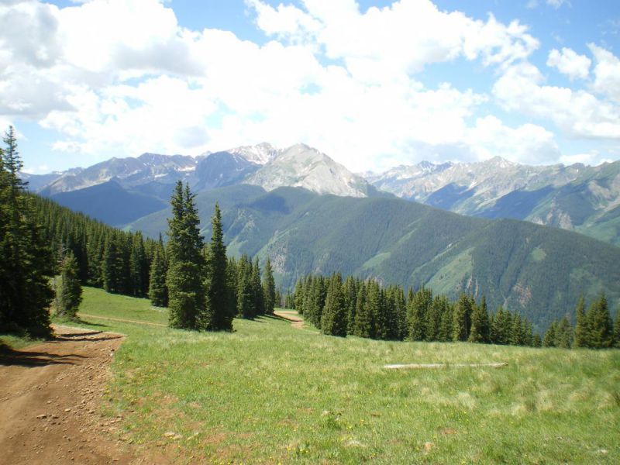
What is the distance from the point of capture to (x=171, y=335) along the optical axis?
3062 centimetres

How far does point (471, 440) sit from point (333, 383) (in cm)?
761

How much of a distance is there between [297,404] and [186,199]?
114ft

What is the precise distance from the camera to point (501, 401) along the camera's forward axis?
13016mm

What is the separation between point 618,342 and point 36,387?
9901 centimetres

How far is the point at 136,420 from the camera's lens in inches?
510

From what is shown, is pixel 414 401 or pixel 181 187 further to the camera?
pixel 181 187

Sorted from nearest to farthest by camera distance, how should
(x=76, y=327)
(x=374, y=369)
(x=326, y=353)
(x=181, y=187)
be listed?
(x=374, y=369) → (x=326, y=353) → (x=76, y=327) → (x=181, y=187)

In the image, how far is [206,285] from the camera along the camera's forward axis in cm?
4497

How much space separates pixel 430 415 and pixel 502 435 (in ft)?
8.26

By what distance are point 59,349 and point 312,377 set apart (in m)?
17.0

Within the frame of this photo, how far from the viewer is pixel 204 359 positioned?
21.4m

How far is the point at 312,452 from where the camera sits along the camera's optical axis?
33.0ft

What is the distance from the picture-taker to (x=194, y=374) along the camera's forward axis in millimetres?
18297

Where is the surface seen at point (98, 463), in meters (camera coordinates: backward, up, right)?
(-10.19, -6.27, -5.73)

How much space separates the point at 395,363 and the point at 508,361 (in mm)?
5447

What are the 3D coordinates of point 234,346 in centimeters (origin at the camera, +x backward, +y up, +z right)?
(-2556, -778, -514)

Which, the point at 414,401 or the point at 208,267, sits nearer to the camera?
the point at 414,401

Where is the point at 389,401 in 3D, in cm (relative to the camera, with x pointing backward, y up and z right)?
(-1402, -629, 296)

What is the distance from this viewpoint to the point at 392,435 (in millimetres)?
10742

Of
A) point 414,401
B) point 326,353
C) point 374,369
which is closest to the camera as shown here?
point 414,401

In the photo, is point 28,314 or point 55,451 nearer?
point 55,451

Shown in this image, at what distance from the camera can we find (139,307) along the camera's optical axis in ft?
228
